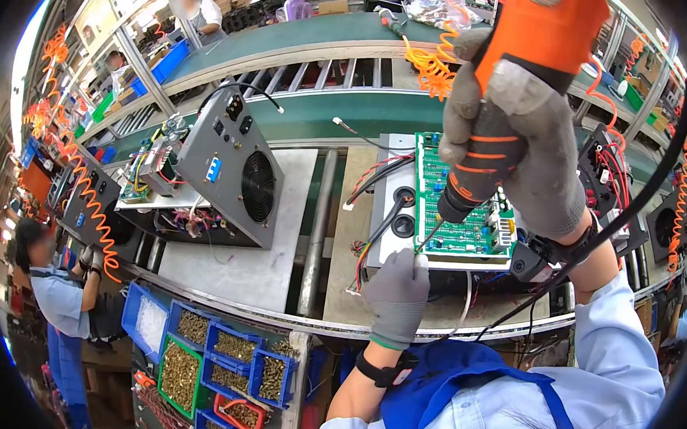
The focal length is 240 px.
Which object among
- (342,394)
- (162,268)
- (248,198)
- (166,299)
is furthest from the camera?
(162,268)

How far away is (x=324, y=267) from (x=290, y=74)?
1651 millimetres

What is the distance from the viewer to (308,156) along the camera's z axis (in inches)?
34.09

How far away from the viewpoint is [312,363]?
676 mm

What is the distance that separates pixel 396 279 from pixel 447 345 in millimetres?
282

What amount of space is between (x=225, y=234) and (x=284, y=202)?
23.6 cm

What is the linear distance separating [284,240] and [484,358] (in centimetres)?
62.3

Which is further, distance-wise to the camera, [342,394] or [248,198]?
[248,198]

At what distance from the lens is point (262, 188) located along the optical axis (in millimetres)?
662

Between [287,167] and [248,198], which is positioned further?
[287,167]

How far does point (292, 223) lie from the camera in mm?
750

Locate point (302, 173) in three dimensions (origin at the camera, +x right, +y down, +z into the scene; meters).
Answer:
(-0.146, -0.144, 0.837)

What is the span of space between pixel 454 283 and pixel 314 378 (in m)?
0.541

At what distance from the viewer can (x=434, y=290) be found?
0.587m

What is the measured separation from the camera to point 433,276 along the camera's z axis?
0.601 meters

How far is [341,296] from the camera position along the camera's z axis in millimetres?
624

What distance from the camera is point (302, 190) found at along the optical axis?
0.812m

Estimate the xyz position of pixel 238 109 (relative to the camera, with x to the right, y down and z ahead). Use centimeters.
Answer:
(-25.3, -24.9, 49.4)

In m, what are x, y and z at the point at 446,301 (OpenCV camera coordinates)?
(0.273, 0.233, 0.572)

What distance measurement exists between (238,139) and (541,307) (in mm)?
954

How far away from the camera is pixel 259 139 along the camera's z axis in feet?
2.007

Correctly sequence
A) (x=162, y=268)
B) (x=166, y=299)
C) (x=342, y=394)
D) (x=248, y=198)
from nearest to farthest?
(x=342, y=394) → (x=248, y=198) → (x=166, y=299) → (x=162, y=268)

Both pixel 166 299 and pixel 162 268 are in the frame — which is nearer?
pixel 166 299
